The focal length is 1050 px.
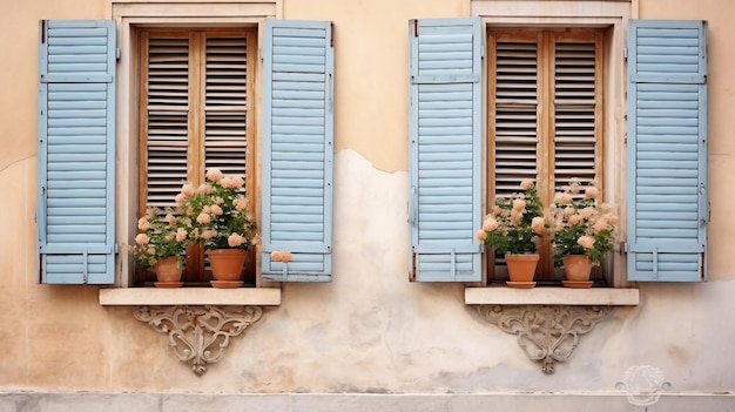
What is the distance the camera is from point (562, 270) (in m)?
7.64

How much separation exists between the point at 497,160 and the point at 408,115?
76 centimetres

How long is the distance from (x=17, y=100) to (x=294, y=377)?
2.79 metres

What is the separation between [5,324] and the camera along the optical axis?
7445 mm

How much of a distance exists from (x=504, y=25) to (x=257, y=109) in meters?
1.87

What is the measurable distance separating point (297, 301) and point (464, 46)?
213 centimetres

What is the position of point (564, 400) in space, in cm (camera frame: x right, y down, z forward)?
(136, 135, 727)

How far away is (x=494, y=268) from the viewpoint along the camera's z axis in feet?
25.0

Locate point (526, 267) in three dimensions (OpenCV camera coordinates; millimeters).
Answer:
(1095, 420, 7227)

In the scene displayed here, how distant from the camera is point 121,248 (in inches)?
293

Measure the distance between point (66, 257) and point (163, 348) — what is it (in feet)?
3.04

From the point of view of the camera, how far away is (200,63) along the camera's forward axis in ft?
25.2

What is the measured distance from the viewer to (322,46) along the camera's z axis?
735 cm

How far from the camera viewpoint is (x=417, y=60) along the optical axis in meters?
7.34

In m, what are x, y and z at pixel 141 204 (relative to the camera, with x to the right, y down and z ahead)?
(-1.65, -0.01, 7.66)

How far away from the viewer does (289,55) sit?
7.35 metres

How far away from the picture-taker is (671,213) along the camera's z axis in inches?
286

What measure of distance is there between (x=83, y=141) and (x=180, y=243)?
3.25 feet
